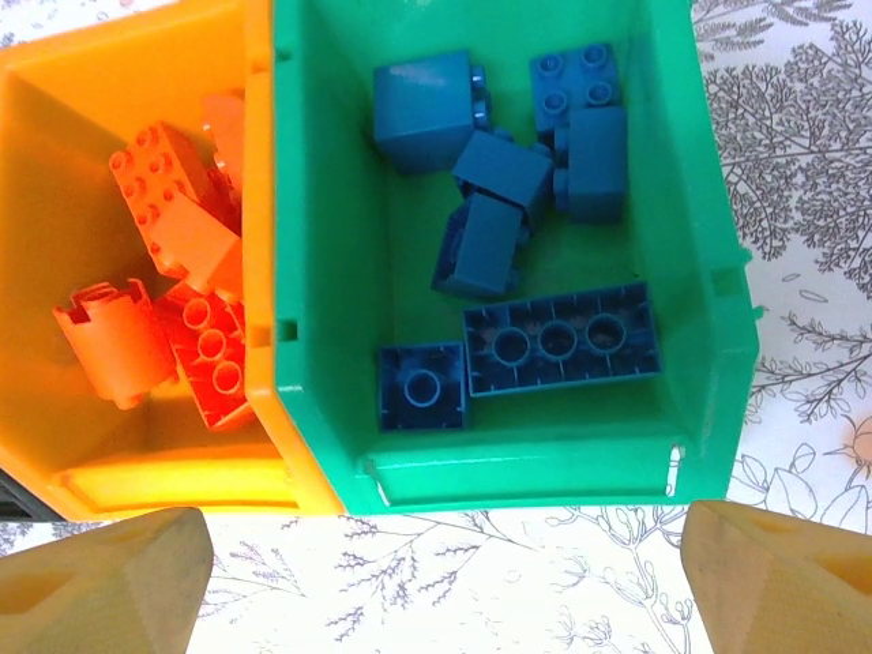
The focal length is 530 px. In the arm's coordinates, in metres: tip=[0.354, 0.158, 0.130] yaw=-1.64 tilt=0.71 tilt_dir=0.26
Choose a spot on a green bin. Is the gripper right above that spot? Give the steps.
Green bin: pixel (518, 483)
Where the gripper would land: (508, 494)
Offset right in the picture ≈ 0.004 m
Offset up in the picture ≈ 0.003 m
Picture right, in the arm's axes = (cos(yaw), sin(yaw)) = (cos(-1.64), sin(-1.64)) = (-0.069, -0.998)
Picture up, in the arm's axes = (-sin(yaw), cos(yaw)) = (0.998, -0.069)
Move = offset right · picture right + offset up · picture up = 0.004 · (-0.069, -0.998) + 0.003 · (0.998, -0.069) = (0.003, -0.004) m
Target = tip + move = (0.354, 0.158) + (0.003, -0.004) = (0.357, 0.154) m
Distance to move = √(0.003² + (-0.004)²) = 0.005 m
Lined up (within 0.02 m)? 0.005 < 0.02, so yes
